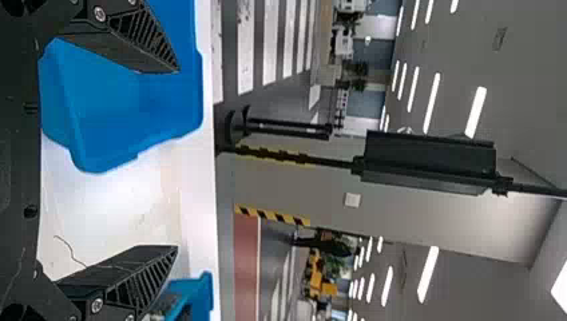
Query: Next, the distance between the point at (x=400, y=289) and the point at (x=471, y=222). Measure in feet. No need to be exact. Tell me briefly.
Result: Straight line: 13 ft.
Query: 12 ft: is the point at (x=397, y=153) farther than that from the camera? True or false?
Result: false
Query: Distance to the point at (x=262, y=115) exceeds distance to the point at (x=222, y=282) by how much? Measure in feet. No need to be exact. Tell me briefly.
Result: Around 2 ft, I think.
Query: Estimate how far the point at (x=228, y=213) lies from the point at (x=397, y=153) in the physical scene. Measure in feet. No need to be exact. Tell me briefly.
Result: About 6 ft apart.
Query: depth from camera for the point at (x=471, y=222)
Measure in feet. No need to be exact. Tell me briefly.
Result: About 8 ft from the camera.
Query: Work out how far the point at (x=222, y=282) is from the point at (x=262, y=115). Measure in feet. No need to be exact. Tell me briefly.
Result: Just about 6 ft.
